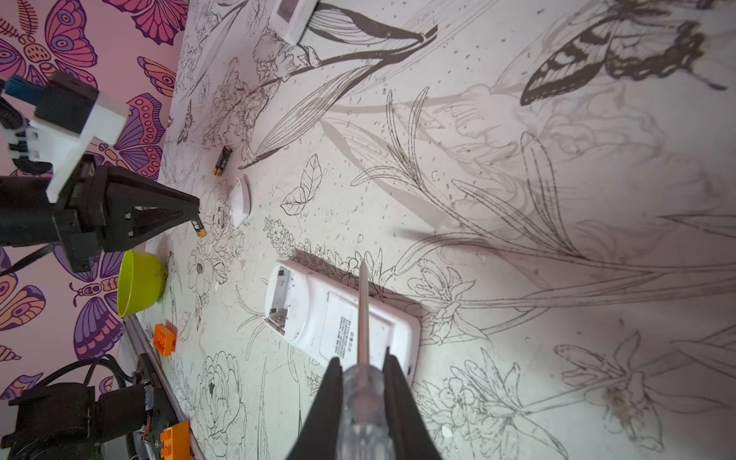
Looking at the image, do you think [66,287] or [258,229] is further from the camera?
[66,287]

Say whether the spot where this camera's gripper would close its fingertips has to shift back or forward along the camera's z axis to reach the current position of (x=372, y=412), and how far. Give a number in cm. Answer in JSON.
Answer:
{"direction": "back", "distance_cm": 2.6}

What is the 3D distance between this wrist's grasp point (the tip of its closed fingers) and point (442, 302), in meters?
0.076

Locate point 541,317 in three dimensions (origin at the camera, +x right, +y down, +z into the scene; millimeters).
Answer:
(85, 41, 123)

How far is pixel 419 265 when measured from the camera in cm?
16.5

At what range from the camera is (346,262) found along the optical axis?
205 mm

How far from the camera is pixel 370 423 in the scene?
6.5cm

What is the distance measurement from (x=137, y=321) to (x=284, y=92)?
60.2 centimetres

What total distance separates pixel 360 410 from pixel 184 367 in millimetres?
433

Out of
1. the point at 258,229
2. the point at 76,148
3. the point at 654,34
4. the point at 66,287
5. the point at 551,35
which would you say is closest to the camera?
the point at 654,34

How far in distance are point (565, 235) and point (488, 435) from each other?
0.100 m

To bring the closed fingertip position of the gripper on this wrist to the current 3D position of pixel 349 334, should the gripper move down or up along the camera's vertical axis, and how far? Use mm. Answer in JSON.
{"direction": "down", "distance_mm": 19}

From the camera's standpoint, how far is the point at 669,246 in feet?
0.327

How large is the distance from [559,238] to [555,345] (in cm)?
4.6

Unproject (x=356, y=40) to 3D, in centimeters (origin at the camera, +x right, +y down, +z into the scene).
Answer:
(-0.4, -14.9, 22.4)

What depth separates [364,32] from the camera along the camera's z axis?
0.219 meters

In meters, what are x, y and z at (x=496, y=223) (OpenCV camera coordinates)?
(0.072, 0.000, 0.139)

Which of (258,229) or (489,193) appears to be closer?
(489,193)

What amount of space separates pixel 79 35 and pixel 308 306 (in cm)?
73.8

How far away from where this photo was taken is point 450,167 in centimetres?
15.9

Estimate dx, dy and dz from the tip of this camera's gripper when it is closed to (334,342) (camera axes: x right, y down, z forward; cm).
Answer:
(-1.8, 2.8, 8.9)

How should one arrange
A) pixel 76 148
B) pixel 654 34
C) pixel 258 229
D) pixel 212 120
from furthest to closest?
pixel 212 120 > pixel 258 229 > pixel 76 148 > pixel 654 34

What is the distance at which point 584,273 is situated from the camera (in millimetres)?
114

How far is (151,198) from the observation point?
0.848 ft

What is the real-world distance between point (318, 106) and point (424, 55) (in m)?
0.110

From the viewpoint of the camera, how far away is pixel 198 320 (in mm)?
366

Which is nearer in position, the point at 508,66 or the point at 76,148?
the point at 508,66
